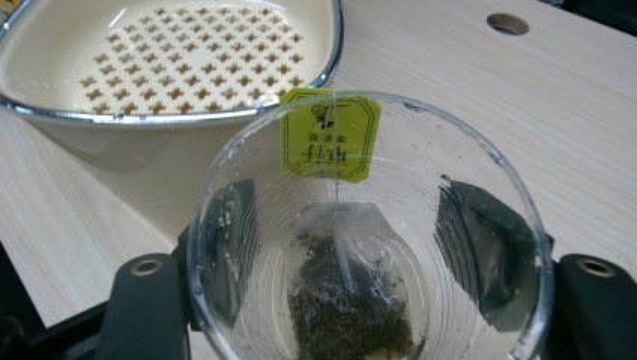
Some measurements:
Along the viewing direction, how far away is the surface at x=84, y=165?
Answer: 0.143 metres or so.
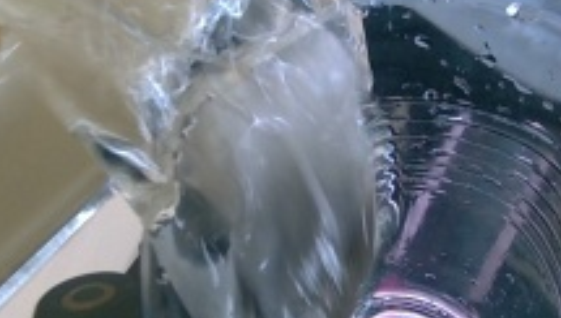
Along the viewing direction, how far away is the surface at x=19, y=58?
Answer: 0.111 metres or so.
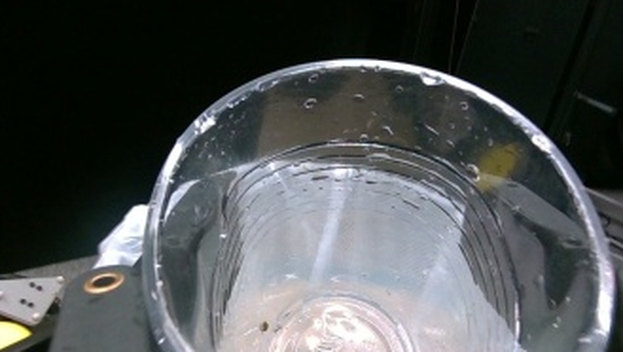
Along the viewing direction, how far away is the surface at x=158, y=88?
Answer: 1.009 metres or so.
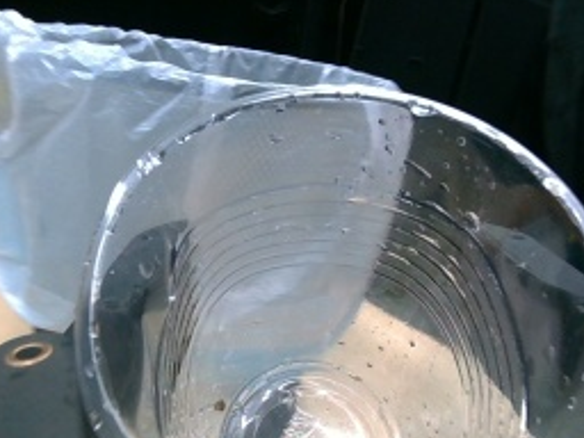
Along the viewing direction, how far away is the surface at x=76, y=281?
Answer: 0.217 metres or so.
